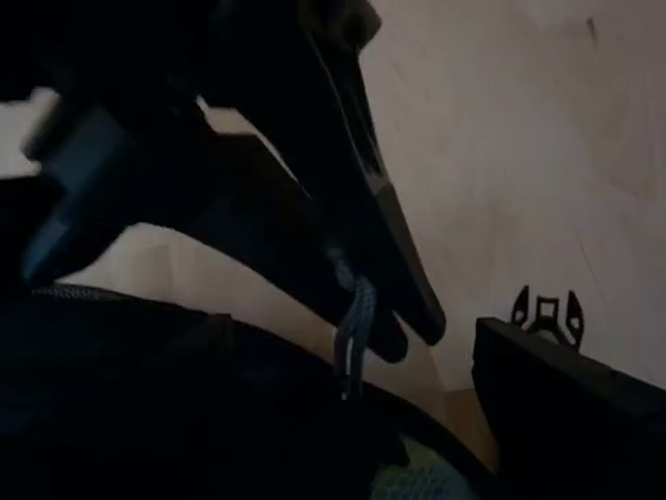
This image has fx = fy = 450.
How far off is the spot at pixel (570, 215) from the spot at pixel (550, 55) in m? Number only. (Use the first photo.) 0.080
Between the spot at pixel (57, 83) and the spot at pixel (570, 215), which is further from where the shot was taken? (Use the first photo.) spot at pixel (570, 215)
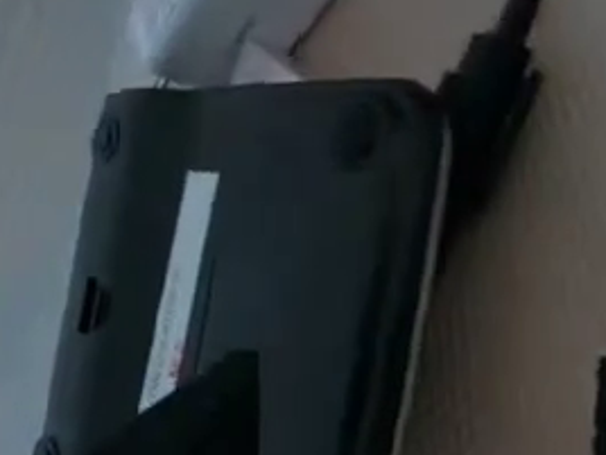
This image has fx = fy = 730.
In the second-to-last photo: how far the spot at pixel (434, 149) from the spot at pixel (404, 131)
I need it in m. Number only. 0.019
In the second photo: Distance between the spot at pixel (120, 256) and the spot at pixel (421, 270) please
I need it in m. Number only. 0.079
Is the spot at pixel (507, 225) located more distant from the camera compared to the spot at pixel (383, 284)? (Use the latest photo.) yes
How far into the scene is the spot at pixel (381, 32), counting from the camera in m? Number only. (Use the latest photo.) 0.190
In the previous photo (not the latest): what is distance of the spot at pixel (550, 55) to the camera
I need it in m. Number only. 0.218
